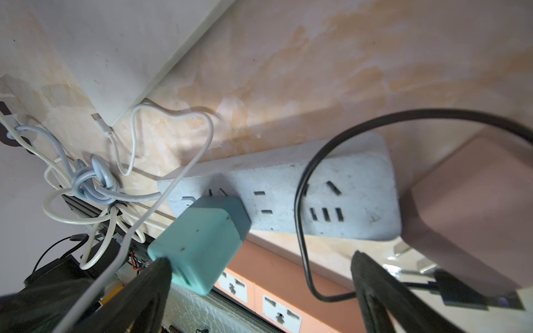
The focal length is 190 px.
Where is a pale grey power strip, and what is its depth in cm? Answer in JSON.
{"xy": [350, 200], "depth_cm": 8.8}
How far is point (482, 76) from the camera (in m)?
0.07
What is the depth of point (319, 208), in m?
0.10
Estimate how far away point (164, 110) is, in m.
0.16
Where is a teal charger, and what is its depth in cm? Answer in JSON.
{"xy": [200, 242], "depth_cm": 9.6}
